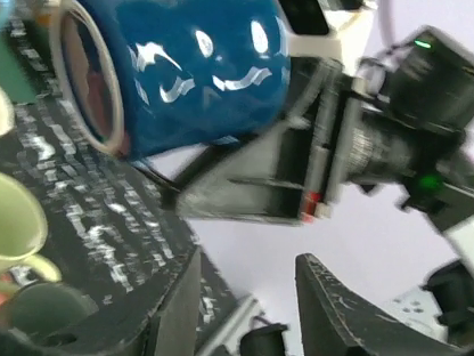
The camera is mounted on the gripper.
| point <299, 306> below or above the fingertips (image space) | below |
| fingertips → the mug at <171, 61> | 9.0 cm |
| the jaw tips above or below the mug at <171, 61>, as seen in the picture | below |
